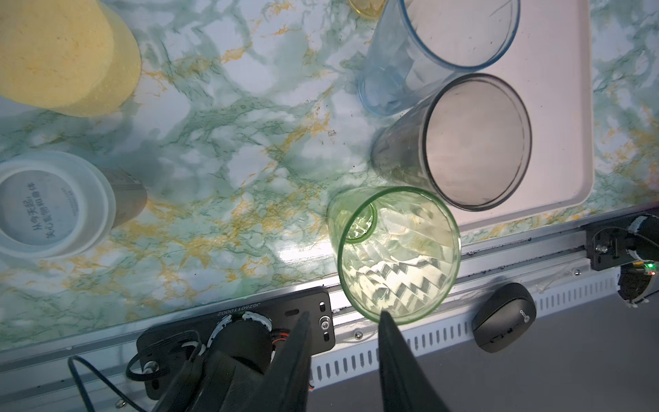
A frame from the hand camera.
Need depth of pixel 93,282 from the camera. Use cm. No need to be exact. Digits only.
23

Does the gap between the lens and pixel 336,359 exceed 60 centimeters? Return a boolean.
false

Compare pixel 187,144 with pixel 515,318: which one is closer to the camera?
pixel 187,144

